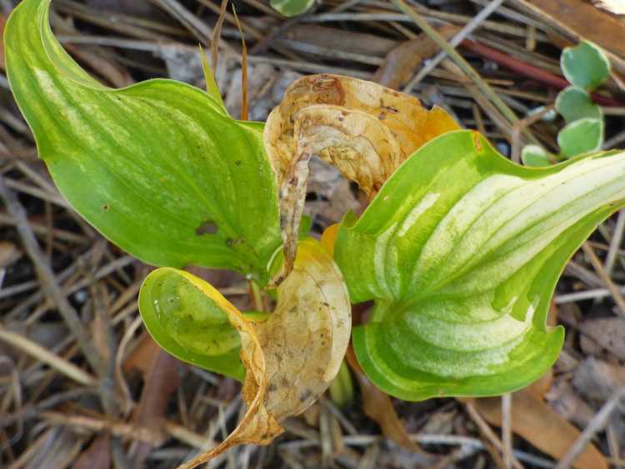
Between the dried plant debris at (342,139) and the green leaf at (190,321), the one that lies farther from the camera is the green leaf.
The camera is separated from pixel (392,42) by 45.2 centimetres.
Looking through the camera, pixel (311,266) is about 32.6 centimetres away.
